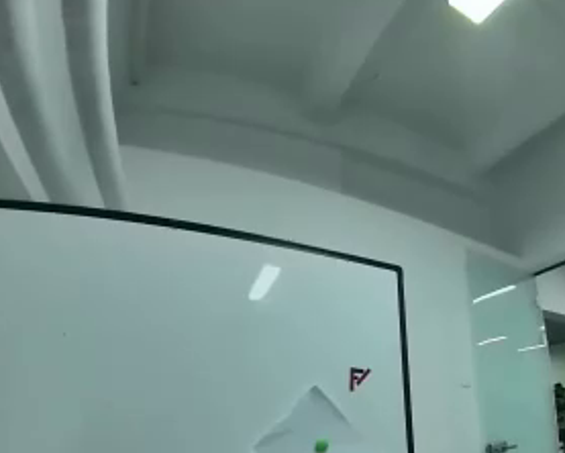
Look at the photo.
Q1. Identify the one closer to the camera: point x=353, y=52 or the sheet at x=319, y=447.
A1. It's the sheet at x=319, y=447.

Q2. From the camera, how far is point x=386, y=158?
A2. It's about 8 feet away.

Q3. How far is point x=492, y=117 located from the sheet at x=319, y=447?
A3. It comes to 9 feet.

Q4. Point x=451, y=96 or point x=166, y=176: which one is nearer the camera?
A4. Point x=166, y=176, I think.

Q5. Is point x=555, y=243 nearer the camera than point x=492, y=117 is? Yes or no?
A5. Yes.

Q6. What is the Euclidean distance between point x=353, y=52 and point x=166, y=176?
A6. roughly 4 feet

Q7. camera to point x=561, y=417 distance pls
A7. 5 feet, roughly.

